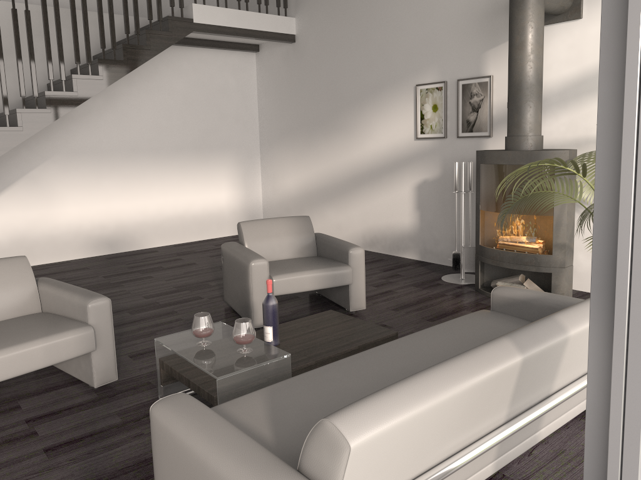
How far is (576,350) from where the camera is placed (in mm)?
2015

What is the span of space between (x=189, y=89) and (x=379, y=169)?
9.75 ft

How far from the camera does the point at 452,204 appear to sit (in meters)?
5.77

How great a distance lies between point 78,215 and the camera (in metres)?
6.84

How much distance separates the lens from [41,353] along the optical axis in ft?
9.13

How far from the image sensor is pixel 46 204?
21.6 ft

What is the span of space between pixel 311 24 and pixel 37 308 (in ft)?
16.8

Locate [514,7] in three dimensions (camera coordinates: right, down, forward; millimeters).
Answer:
(1505, -1639, 4294)

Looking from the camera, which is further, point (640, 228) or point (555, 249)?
point (555, 249)

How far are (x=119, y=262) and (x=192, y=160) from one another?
1.87m

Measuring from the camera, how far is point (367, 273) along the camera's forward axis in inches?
224

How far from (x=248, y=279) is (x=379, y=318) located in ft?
3.46

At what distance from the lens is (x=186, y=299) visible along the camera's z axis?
4.92 metres

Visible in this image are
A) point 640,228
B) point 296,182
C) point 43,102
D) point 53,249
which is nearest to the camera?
point 640,228

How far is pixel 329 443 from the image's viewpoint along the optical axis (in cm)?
131

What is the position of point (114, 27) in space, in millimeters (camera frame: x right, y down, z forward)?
(-2214, -2057, 5953)

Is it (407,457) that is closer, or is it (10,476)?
(407,457)

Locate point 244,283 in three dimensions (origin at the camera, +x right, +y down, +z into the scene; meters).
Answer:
(-0.56, 0.48, 4.07)

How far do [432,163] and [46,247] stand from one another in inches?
182

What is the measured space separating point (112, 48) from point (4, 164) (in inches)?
72.4

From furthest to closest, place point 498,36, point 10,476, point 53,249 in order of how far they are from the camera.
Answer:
point 53,249 → point 498,36 → point 10,476

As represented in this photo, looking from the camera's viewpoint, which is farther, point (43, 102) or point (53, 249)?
point (53, 249)

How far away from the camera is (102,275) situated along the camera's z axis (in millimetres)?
5933
